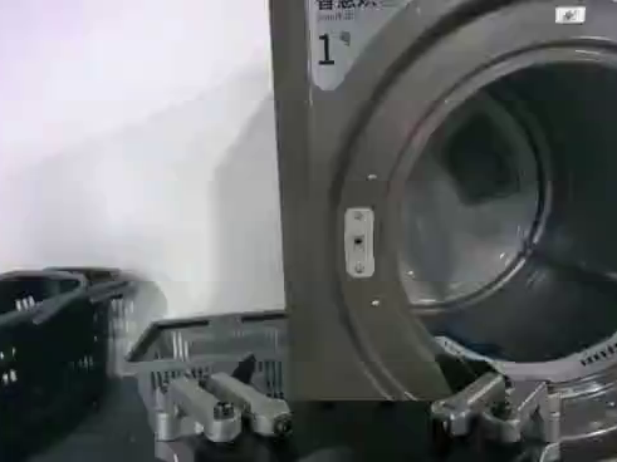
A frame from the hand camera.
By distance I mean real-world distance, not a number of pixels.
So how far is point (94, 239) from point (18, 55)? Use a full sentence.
The distance from point (94, 239) to point (18, 55) is 0.033 m.
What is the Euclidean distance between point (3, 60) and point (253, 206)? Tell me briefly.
Straight-line distance, point (3, 60) to point (253, 206): 0.048 m.
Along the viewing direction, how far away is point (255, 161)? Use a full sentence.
Point (255, 161) has a depth from the camera of 0.076 m.
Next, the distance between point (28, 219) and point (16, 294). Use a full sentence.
A string stretched from point (28, 219) to point (16, 294) would measure 0.014 m.
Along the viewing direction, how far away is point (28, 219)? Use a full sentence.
Point (28, 219) lies at roughly 0.074 m from the camera.
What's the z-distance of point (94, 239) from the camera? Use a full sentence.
Seen from the camera, point (94, 239) lies at a depth of 0.075 m.
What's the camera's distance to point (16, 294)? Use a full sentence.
Point (16, 294) sits 0.069 m from the camera.
